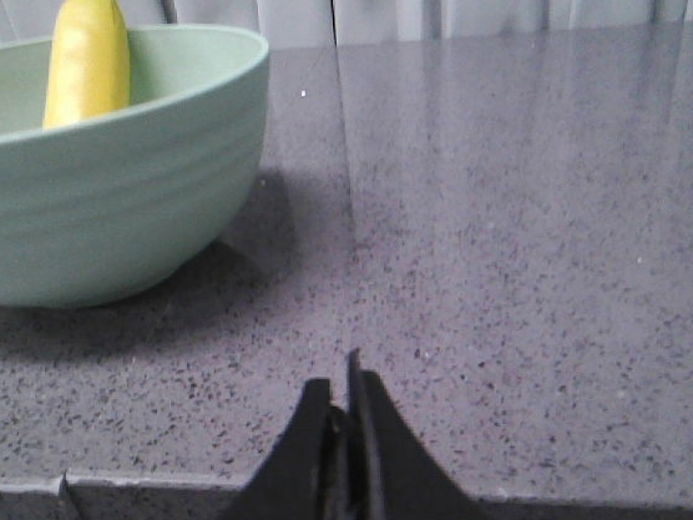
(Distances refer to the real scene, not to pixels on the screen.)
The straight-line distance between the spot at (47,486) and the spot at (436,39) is 25.9 in.
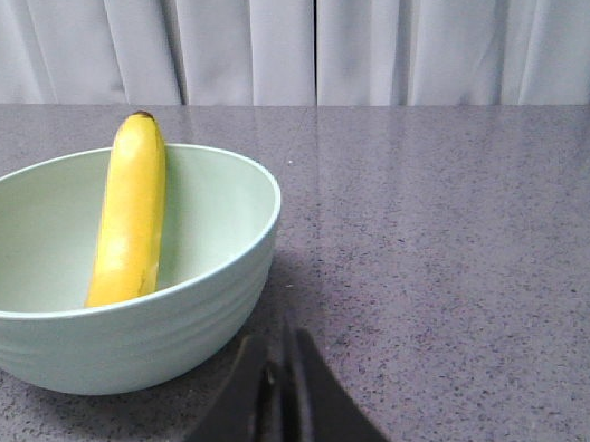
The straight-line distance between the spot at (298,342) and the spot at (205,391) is 9.1 in.
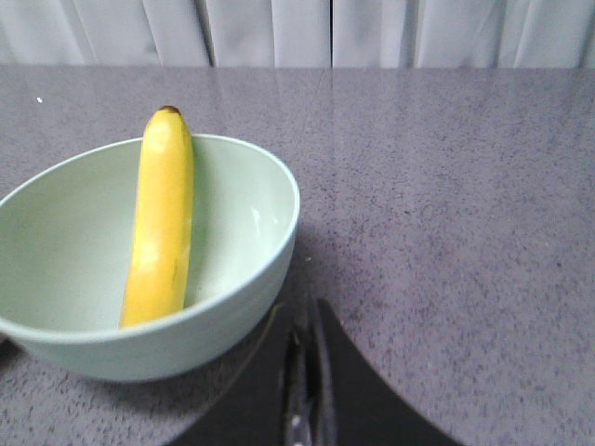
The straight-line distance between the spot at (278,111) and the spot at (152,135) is 11.8 in.
